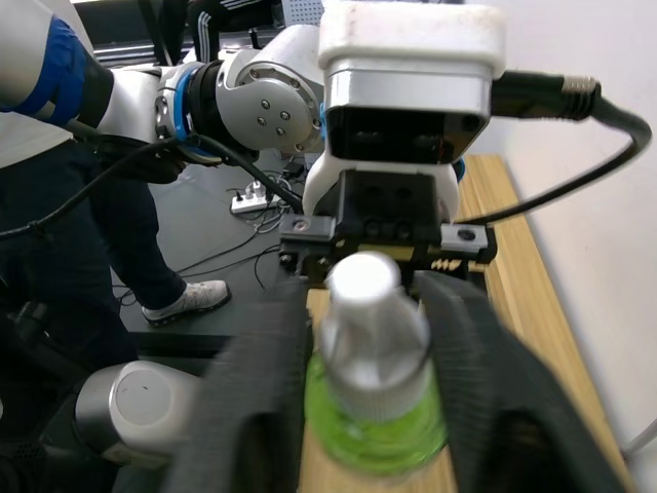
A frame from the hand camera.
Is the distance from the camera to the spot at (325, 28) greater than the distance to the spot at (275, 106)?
No.

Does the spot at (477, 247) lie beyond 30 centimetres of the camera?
No.

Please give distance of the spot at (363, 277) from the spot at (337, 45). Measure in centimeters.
5.5 centimetres.

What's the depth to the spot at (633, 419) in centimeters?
32.1 centimetres.

